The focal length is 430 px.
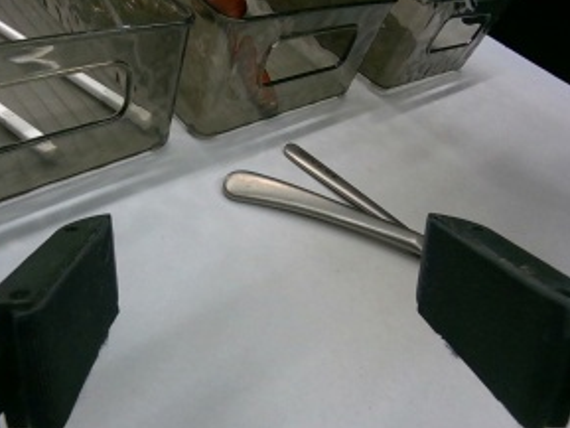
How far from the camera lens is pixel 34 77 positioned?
0.149 metres

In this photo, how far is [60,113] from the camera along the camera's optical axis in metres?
0.225

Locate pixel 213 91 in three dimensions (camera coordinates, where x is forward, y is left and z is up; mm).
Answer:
(230, 39, 67)

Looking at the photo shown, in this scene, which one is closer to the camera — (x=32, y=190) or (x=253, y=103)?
(x=32, y=190)

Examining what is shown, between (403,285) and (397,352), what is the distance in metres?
0.040

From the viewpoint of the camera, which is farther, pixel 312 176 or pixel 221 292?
pixel 312 176

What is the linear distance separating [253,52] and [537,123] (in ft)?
1.050

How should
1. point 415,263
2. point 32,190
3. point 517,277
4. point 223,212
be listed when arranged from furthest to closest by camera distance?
point 415,263, point 223,212, point 32,190, point 517,277

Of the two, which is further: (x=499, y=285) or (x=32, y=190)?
(x=32, y=190)

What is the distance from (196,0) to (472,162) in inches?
9.32

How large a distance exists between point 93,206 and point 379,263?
15.0 cm

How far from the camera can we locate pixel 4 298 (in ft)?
0.197

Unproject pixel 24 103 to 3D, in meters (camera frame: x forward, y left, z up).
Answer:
(0.221, 0.145, 0.062)

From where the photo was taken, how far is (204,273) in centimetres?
19.4

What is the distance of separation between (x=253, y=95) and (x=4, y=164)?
0.141m

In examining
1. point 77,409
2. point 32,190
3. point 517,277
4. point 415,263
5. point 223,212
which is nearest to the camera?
point 517,277

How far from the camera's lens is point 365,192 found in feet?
0.895

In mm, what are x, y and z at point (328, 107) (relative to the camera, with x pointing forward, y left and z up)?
(324, -31, 80)

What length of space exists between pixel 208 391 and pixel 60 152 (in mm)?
122

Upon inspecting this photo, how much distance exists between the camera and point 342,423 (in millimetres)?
172

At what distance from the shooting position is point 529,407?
7.5 cm

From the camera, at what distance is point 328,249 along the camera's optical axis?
0.230 metres

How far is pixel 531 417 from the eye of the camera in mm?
76
